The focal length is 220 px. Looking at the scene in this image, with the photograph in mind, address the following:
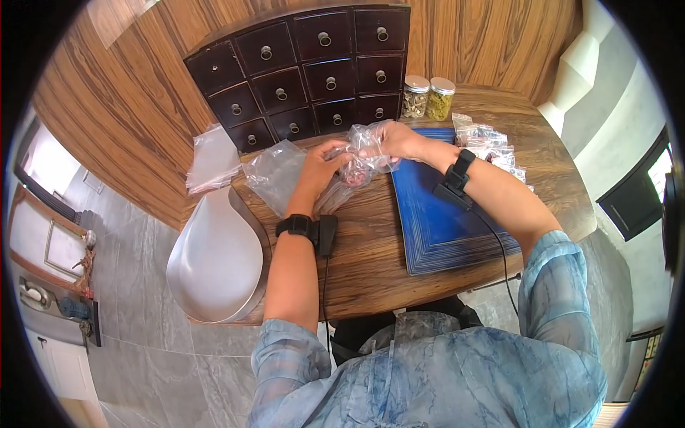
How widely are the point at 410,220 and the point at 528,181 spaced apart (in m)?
0.354

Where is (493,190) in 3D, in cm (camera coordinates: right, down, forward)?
(20.6, -4.3, 25.2)

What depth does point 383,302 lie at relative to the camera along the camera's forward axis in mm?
351

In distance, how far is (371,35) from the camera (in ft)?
0.891

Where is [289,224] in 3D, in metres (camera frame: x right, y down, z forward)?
(-0.088, 0.004, 0.348)

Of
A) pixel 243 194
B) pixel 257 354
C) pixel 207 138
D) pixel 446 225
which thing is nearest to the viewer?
pixel 257 354

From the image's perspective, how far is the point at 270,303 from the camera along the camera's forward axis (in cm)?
30.3

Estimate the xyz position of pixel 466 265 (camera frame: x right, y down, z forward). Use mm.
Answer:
(222, 80, 351)

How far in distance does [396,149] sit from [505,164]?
251mm

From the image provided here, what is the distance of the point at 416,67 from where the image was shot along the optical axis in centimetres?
57.8

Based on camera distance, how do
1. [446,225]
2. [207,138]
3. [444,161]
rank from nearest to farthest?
[444,161] → [446,225] → [207,138]

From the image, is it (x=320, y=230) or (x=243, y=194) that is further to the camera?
(x=243, y=194)

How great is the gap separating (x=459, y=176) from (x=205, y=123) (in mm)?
792

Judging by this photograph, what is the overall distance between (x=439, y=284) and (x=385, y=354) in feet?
0.506

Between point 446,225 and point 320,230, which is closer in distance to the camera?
point 320,230

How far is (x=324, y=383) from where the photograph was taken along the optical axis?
0.220 metres

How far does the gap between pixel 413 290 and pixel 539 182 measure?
445 mm

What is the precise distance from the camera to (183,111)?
1.761 ft

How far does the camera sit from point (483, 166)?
26.0 cm

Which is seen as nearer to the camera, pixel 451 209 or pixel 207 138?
pixel 451 209

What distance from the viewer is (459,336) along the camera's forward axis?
253mm

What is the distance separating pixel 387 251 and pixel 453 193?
0.153 meters

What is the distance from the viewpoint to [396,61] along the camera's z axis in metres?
0.328
